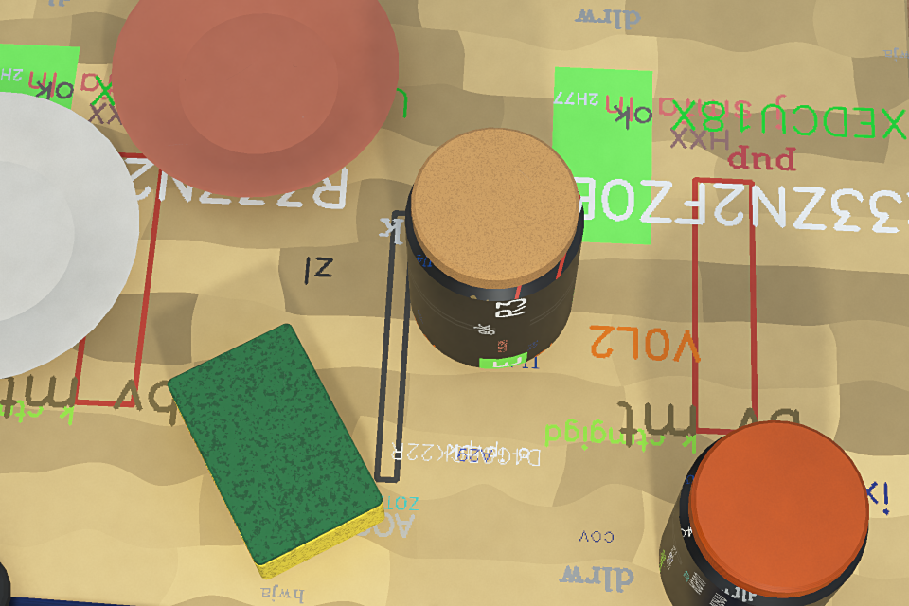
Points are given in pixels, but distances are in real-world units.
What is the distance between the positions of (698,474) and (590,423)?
0.139 m

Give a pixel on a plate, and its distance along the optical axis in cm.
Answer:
(254, 89), 103.2 cm

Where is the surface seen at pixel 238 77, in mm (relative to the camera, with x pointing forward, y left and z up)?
(1035, 124, 130)

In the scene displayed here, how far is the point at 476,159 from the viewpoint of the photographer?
882 millimetres

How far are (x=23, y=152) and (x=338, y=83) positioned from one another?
18.2cm

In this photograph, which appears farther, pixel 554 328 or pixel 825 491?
pixel 554 328

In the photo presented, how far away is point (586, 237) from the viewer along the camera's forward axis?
100.1cm

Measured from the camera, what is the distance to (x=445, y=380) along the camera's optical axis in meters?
0.970

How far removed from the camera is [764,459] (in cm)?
83.0

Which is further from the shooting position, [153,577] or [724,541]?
[153,577]

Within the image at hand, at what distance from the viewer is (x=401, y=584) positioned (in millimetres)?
929

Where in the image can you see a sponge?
(277, 451)

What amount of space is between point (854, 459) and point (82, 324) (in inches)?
16.44

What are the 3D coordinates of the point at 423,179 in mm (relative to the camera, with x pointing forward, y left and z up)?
(879, 15, 60)

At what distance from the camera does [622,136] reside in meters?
1.025

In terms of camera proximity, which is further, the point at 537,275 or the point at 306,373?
the point at 306,373

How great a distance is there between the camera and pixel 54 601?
92.4cm

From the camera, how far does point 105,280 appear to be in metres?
0.978

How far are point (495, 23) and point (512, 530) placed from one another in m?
0.304
